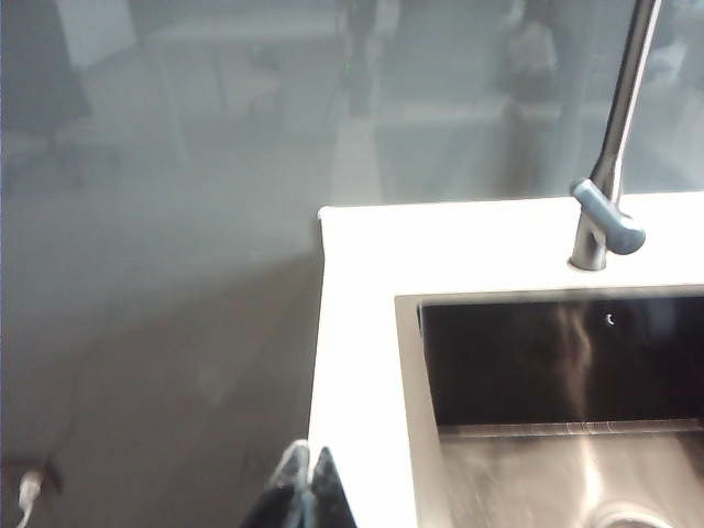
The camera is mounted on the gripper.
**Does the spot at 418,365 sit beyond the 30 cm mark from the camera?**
yes

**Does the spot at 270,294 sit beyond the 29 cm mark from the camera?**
yes

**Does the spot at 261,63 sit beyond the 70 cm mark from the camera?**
no

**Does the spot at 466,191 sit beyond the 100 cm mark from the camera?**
no

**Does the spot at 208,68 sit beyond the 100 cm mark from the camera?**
no

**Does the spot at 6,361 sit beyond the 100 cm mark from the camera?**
no

